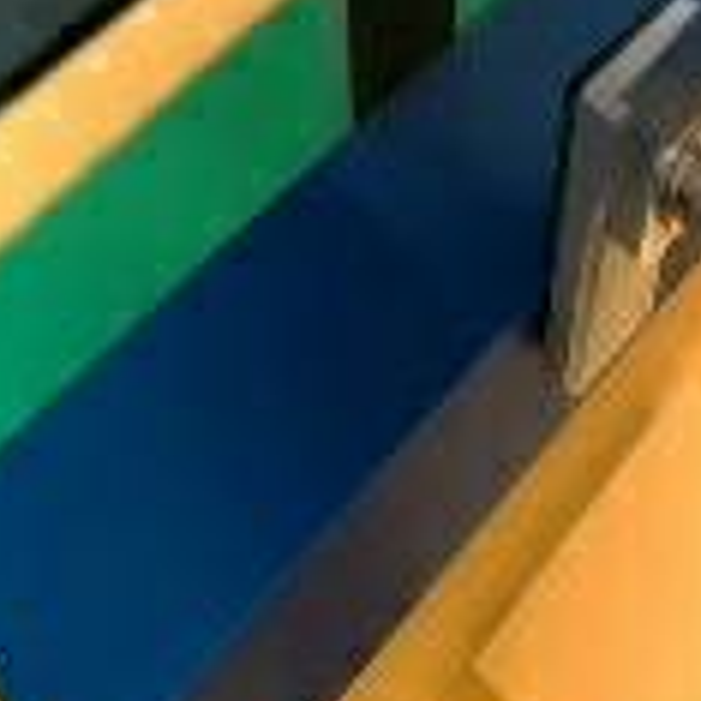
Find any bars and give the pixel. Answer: column 254, row 386
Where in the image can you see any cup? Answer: not found
